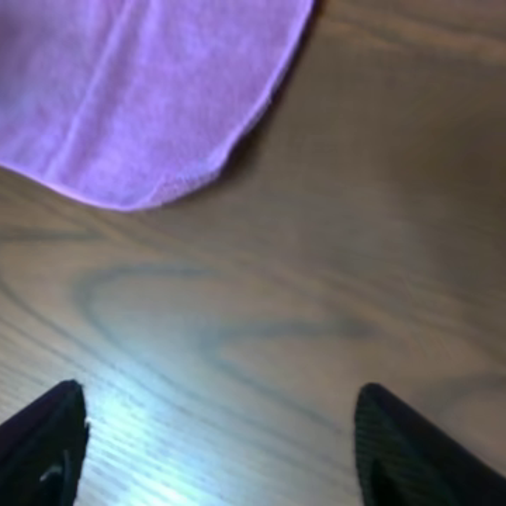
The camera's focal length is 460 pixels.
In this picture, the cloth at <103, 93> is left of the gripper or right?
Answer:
Left
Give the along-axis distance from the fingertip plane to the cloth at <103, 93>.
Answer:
29.1 centimetres
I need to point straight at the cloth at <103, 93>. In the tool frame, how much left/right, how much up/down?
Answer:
8.8 centimetres left, 3.6 centimetres up
